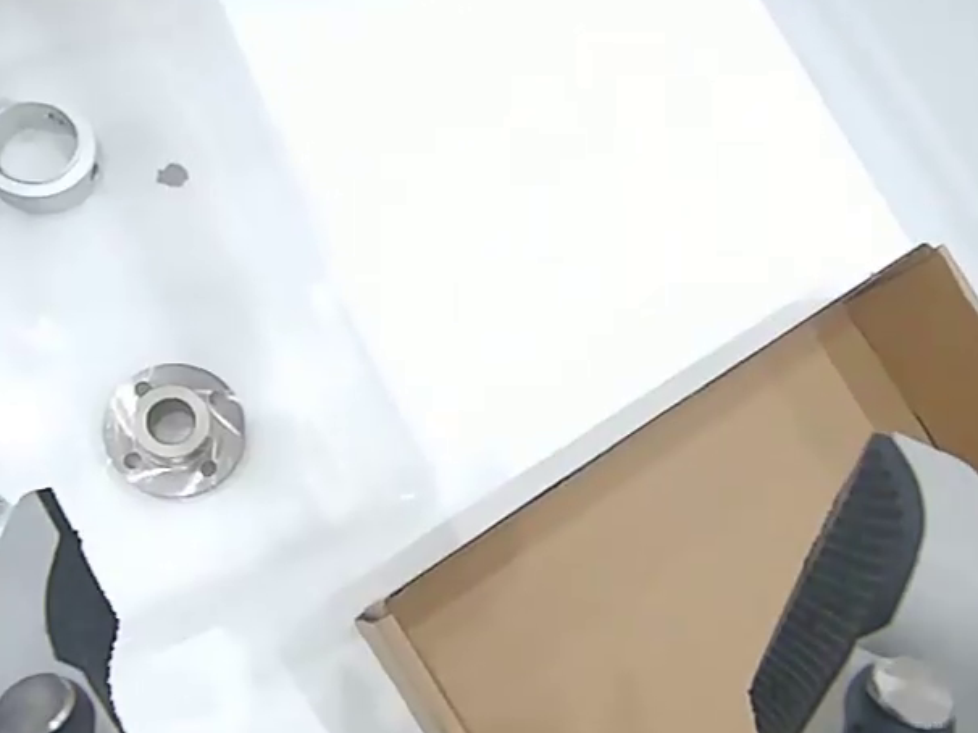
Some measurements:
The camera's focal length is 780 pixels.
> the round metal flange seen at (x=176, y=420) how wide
The round metal flange seen at (x=176, y=420) has a width of 5.4 centimetres.
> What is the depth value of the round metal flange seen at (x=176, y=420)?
Measured from the camera, the round metal flange seen at (x=176, y=420) is 32.2 centimetres away.
